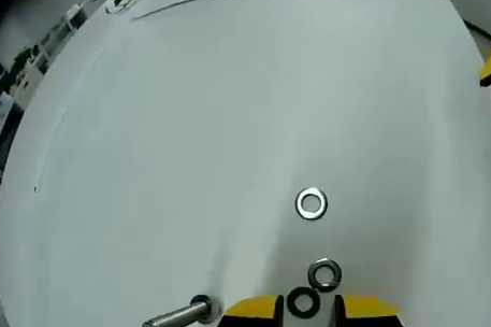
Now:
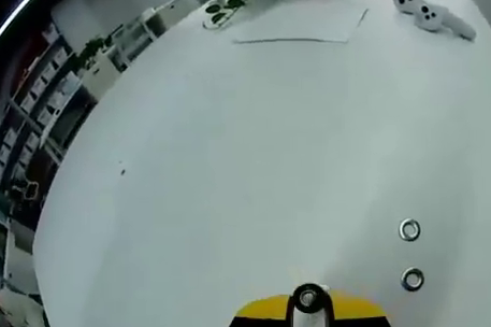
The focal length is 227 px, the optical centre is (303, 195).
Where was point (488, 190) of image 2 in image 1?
[431, 133]
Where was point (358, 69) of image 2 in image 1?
[253, 13]
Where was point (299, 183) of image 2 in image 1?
[171, 159]
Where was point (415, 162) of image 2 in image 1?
[319, 106]
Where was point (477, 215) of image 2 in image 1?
[419, 168]
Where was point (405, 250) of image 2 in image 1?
[313, 229]
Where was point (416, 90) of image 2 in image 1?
[324, 24]
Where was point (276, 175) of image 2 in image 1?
[149, 156]
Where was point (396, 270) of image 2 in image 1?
[304, 259]
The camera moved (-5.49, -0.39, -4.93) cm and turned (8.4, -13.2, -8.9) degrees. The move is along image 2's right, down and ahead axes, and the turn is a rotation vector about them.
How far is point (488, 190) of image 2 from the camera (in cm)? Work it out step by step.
Same point in image 1: (431, 133)
Lens distortion: too large to triangulate
Depth by eye: about 17.6 cm
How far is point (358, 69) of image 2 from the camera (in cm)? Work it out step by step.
Same point in image 1: (253, 13)
Lens distortion: too large to triangulate
Depth by eye: about 27.7 cm
